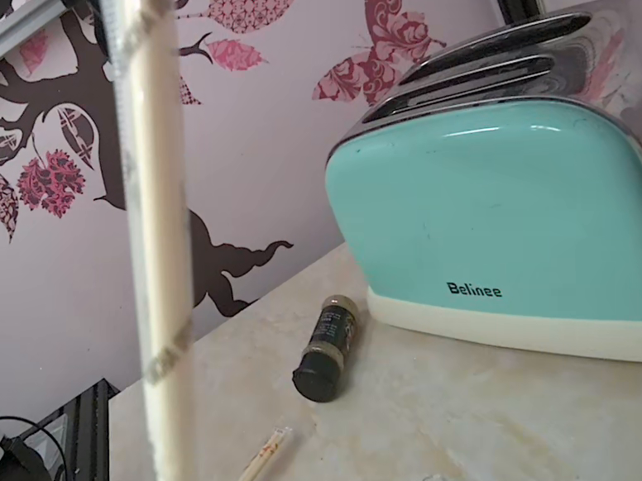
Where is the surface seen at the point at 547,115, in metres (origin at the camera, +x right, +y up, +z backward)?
(0.130, 0.072, -0.383)

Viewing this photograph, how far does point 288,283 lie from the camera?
76.0cm

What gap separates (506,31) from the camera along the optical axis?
0.500m

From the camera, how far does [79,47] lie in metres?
0.635

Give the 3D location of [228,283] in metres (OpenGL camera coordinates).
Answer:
(-0.139, -0.057, -0.795)

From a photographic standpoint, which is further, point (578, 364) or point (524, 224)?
point (578, 364)

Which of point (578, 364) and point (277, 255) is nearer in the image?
point (578, 364)

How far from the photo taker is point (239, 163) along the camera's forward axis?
0.752 meters

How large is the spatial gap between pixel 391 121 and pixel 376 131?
0.014 m

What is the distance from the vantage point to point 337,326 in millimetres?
580

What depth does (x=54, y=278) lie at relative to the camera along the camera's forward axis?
0.699 meters

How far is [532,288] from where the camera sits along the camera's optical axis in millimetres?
455

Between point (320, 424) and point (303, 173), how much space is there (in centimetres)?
36.1

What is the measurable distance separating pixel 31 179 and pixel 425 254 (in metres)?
0.487

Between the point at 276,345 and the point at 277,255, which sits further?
the point at 277,255

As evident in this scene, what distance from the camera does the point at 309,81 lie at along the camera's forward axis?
757mm

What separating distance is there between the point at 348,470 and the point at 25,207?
49.5 centimetres
